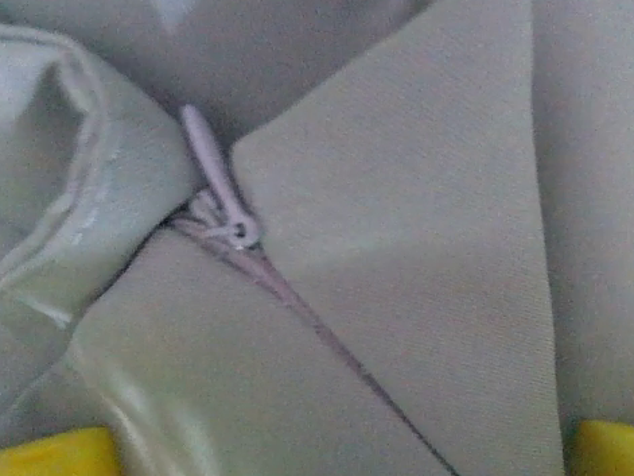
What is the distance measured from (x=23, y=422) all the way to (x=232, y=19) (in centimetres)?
8.2

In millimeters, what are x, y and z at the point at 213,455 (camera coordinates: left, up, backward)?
(18, -37, -89)

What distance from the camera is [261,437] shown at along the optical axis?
0.293 ft

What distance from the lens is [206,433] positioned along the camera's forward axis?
0.09m

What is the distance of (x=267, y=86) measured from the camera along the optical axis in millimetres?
102

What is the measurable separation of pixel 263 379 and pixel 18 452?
0.04 m

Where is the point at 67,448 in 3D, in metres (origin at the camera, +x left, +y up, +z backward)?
(0.038, -0.032, -0.081)

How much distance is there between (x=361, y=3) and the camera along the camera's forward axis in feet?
0.33

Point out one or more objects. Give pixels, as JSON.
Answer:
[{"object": "lavender skirt", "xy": [377, 223]}]

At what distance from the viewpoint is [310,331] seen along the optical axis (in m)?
0.09

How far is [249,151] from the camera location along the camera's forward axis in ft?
0.30

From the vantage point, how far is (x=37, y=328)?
95 mm

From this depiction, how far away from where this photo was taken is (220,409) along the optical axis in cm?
8.9

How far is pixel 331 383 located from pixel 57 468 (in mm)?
43

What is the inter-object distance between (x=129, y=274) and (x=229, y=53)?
4.5 cm
